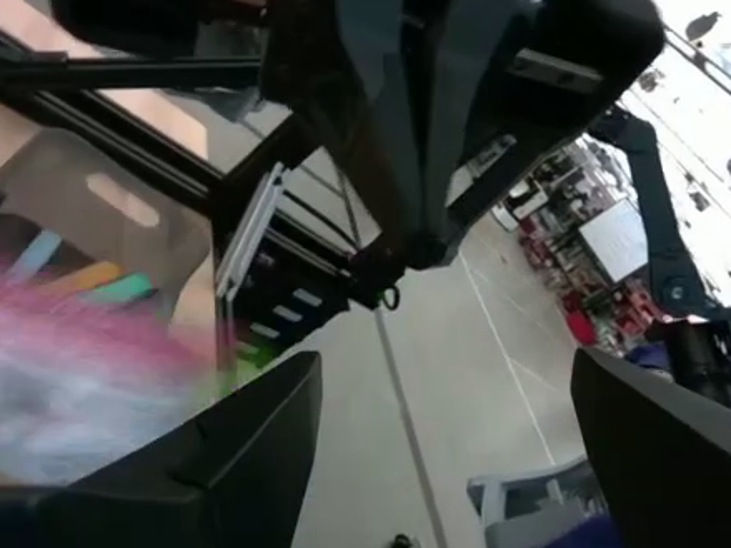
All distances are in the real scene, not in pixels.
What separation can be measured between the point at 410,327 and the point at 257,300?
2.281m

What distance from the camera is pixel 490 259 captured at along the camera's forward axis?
199.86 inches

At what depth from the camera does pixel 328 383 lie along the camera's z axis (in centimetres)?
209.8

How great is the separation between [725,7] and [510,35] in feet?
15.389

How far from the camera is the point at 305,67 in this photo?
0.157 meters

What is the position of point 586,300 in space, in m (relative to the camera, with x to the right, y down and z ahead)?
(2.097, 0.251, 4.967)

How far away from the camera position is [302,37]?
0.151 metres

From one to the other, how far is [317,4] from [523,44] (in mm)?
63

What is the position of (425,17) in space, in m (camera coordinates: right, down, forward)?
(0.018, -0.076, 0.159)

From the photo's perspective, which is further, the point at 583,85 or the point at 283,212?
the point at 283,212

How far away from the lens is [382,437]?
7.047 feet

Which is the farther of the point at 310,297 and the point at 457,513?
the point at 457,513

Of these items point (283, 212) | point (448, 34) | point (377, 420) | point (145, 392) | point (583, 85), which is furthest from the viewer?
point (377, 420)

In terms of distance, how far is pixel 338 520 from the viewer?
169.5 centimetres

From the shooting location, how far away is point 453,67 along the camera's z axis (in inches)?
5.70

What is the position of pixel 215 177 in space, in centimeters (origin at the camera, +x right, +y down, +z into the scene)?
(-16.7, -10.8, 61.7)

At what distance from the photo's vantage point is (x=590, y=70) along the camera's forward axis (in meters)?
0.185

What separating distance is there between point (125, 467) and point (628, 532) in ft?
0.247

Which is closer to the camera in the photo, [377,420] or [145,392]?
[145,392]

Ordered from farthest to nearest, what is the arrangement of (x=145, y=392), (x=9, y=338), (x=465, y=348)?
(x=465, y=348), (x=145, y=392), (x=9, y=338)

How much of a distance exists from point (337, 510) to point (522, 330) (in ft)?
10.388

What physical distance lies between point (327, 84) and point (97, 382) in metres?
0.318

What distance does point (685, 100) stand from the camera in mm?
4075
